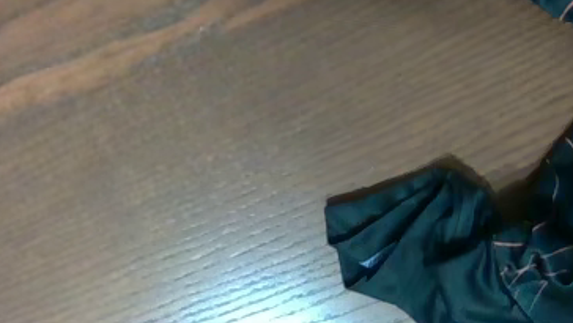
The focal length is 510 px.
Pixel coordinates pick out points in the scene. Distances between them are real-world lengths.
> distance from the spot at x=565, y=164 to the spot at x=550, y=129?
18 mm.
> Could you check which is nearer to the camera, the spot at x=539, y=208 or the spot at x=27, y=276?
The spot at x=539, y=208.
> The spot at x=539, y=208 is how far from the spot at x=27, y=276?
259 mm.
